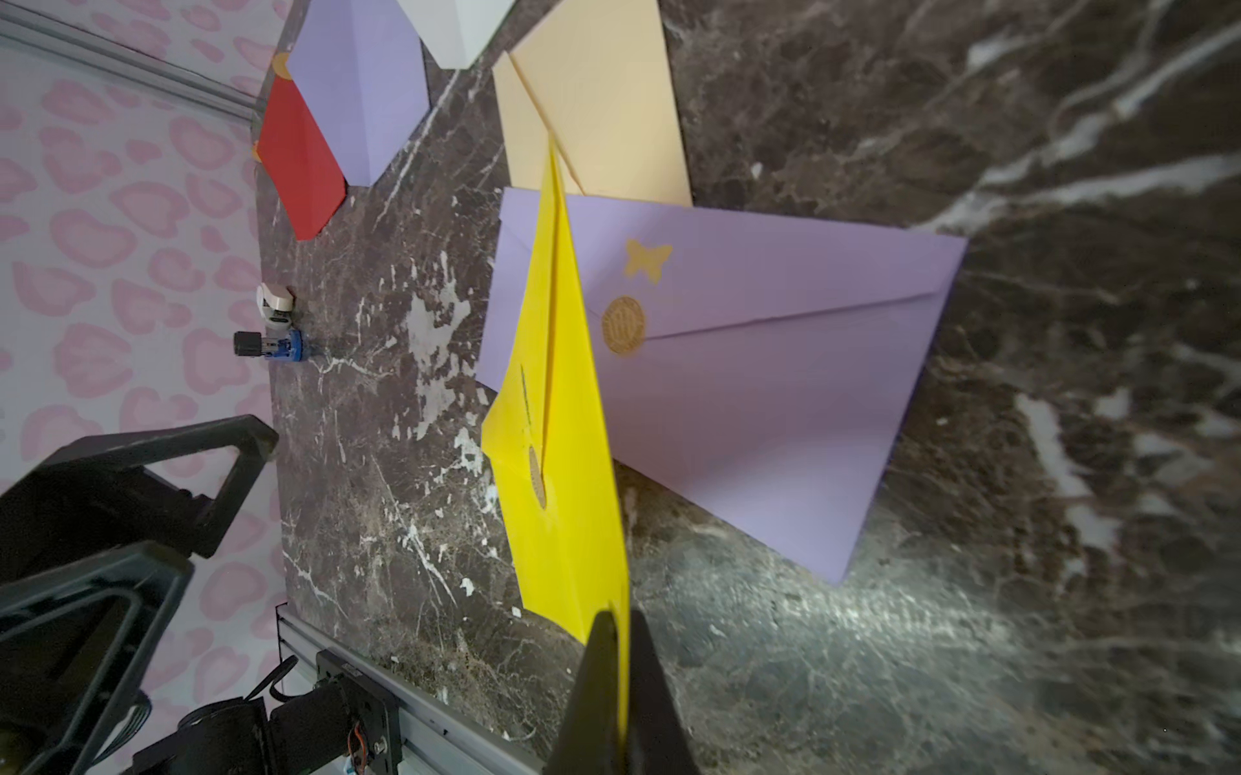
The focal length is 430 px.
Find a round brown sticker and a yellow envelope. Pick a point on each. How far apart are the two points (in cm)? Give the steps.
Round brown sticker: at (622, 316), depth ~ 20.3 cm
Yellow envelope: at (583, 79), depth ~ 21.6 cm
Difference across the image ~ 11.4 cm
Depth difference = 21.6 - 20.3 = 1.3 cm
Distance = sqrt(difference across the image**2 + depth difference**2) = sqrt(11.4**2 + 1.3**2) = 11.5 cm
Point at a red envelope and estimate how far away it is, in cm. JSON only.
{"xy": [299, 163], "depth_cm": 49.7}
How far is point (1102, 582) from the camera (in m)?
0.11
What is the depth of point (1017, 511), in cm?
11.9
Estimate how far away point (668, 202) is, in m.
0.19
